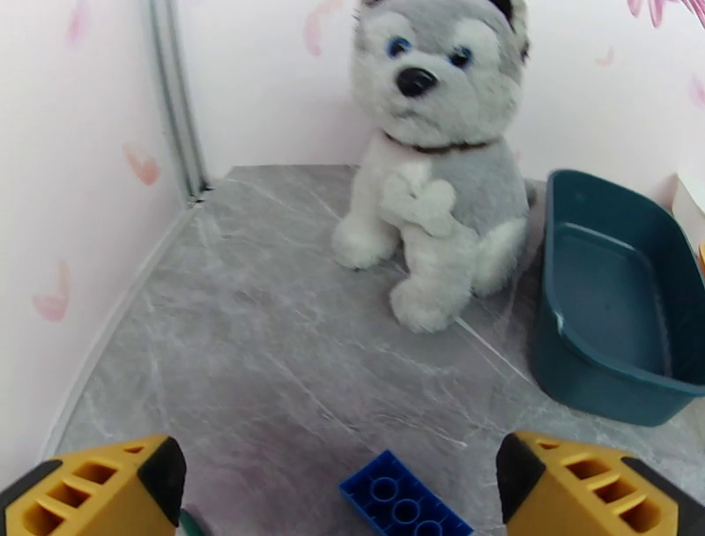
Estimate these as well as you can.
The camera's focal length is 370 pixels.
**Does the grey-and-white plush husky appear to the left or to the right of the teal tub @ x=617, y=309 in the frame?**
left

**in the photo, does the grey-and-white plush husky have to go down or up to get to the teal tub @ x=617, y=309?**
down

